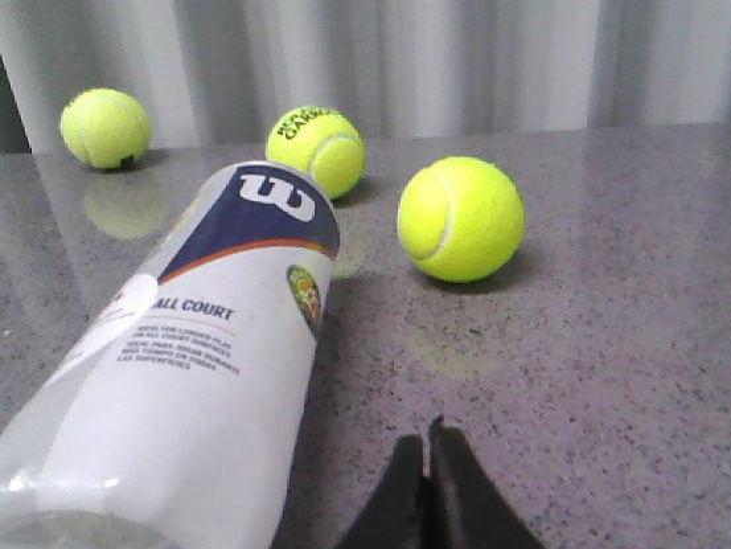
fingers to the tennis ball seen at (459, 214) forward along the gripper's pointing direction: 0.206 m.
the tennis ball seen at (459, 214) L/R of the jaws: Right.
